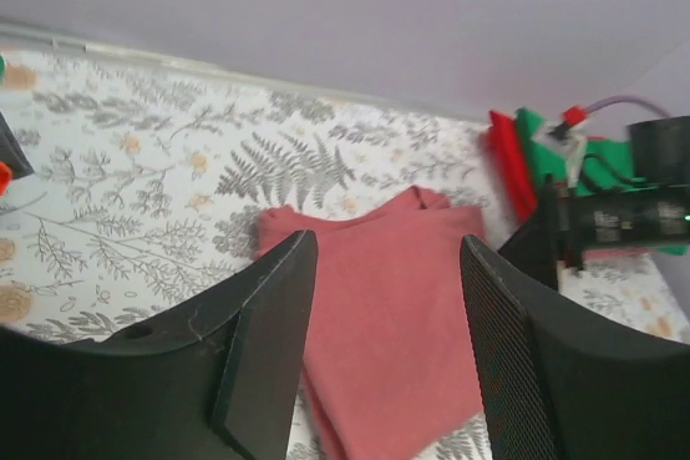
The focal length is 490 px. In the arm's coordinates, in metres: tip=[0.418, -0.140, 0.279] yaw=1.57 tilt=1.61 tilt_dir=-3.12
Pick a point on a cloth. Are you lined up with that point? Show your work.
Cloth: pixel (389, 374)
Spot straight below the gripper: (184, 443)
Gap right in the image ~ 0.150 m
Gap up in the image ~ 0.073 m
Image right, in the arm's axes = (cos(yaw), sin(yaw)) = (cos(1.57), sin(1.57)) = (0.001, 1.000)
Image up, in the arm's axes = (-sin(yaw), cos(yaw)) = (-1.000, 0.001)
Move = gap right * image right + gap up * image up = 0.150 * (0.001, 1.000) + 0.073 * (-1.000, 0.001) = (-0.073, 0.150) m
Target = tip + move = (0.418, -0.140) + (-0.073, 0.150) = (0.345, 0.010) m
Length of the move = sqrt((-0.073)**2 + 0.150**2) = 0.167 m
Lined up (within 0.02 m)? 0.167 >= 0.02, so no
